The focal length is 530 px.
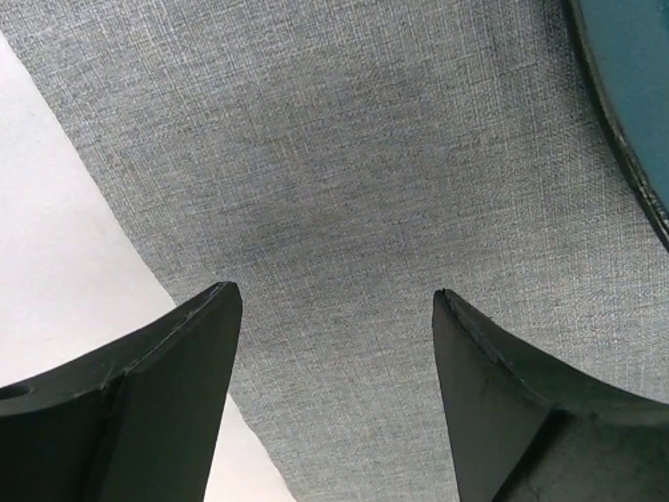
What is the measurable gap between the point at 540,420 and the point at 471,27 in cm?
10.0

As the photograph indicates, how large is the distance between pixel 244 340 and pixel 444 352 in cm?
8.3

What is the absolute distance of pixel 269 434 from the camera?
214mm

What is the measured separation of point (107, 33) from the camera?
0.14 meters

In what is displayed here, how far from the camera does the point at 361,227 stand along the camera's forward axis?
0.16 m

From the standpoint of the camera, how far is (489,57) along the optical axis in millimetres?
131

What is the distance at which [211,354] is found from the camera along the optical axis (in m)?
0.13

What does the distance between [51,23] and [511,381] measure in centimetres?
14.0

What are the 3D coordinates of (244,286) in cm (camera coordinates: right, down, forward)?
(-3.0, 1.2, 17.5)

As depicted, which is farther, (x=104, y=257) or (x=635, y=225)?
(x=104, y=257)

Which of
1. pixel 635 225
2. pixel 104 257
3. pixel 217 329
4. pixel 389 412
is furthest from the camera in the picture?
pixel 389 412

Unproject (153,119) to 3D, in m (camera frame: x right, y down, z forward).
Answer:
(-0.051, -0.037, 0.147)

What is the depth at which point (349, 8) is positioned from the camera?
127 mm

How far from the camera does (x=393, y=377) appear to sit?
19.2 cm

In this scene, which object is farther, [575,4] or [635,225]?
[635,225]

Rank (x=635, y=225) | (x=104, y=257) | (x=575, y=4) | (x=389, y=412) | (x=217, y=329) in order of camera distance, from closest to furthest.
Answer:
(x=575, y=4)
(x=217, y=329)
(x=635, y=225)
(x=104, y=257)
(x=389, y=412)

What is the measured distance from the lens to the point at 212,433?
12.8cm

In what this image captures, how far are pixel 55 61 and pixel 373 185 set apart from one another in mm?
93

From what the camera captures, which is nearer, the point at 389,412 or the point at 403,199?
the point at 403,199

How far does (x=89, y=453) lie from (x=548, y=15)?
0.13 meters

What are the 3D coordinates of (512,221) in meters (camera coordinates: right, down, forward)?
(0.053, -0.009, 0.155)

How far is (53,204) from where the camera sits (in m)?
0.17

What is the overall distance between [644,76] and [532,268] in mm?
67
